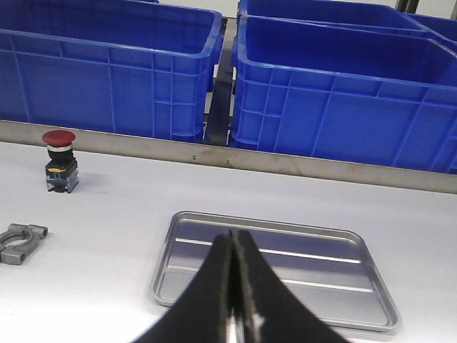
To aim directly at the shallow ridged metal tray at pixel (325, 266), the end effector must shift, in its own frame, down.
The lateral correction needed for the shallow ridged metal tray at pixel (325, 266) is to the right.
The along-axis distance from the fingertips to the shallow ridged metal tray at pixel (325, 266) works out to 0.233 meters.
